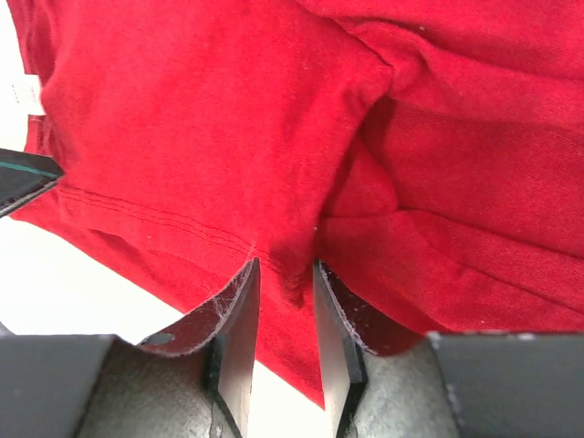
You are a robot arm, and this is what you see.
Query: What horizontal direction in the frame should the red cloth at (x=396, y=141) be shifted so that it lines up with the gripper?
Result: Left.
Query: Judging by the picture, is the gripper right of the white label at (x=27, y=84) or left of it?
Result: Right.
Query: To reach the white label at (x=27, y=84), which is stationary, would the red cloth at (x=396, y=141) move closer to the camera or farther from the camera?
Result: Farther.
